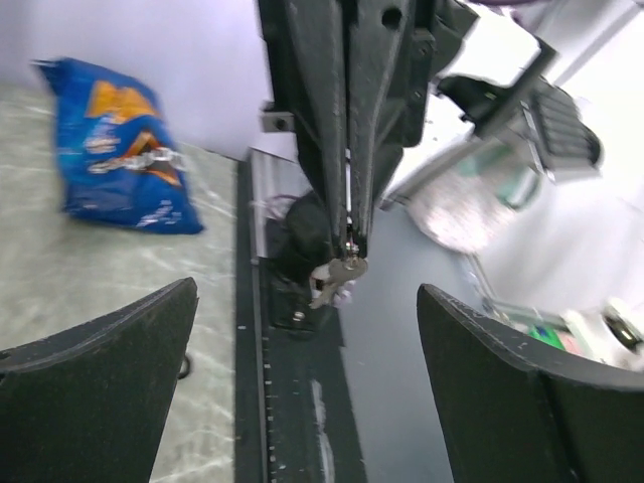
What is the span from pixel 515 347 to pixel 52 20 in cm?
71.7

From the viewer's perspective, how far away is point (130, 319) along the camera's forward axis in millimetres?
102

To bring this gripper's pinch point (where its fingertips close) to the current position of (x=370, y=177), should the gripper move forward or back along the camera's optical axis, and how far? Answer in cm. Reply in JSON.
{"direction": "back", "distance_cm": 2.1}

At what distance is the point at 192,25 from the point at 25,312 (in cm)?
45.7

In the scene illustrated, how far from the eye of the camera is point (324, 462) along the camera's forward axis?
17.11 inches

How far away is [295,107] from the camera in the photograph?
172mm

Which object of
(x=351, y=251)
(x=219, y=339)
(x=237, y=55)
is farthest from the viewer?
(x=237, y=55)

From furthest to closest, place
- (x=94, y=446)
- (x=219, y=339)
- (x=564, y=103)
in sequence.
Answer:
(x=564, y=103)
(x=219, y=339)
(x=94, y=446)

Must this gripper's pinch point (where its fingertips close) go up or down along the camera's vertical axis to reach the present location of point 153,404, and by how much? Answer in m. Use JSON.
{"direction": "down", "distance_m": 0.029}

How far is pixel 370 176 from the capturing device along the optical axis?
0.13 m

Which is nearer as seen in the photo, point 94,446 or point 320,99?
point 94,446

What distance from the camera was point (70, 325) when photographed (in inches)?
15.63

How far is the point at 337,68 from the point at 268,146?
665 millimetres

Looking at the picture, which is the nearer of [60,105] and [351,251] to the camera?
[351,251]

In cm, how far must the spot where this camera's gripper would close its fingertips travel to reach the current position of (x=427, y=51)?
11.0

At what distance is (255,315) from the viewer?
52.0cm

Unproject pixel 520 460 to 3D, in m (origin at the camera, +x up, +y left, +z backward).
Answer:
(-0.040, -0.037, -0.072)

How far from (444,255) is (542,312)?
268 mm

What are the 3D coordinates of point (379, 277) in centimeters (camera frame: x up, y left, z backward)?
(-5.9, -10.6, -70.7)

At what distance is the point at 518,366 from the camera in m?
0.07

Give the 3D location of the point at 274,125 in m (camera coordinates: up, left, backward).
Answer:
(0.058, 0.023, -0.191)

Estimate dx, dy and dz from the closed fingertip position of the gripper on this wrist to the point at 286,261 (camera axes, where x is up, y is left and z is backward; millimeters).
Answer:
(-7, 43, -410)

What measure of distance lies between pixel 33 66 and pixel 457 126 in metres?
0.58

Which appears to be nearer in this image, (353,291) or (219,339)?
(219,339)

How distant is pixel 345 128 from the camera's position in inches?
5.18

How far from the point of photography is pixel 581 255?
140.6 centimetres

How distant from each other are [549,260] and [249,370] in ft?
4.34
